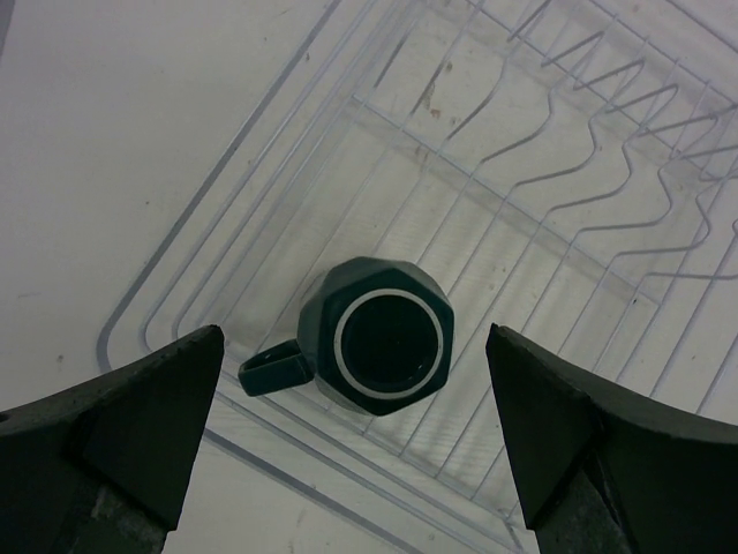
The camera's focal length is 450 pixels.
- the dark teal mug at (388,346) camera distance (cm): 18.7
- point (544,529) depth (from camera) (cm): 10.1
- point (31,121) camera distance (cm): 30.4
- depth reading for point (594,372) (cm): 34.3
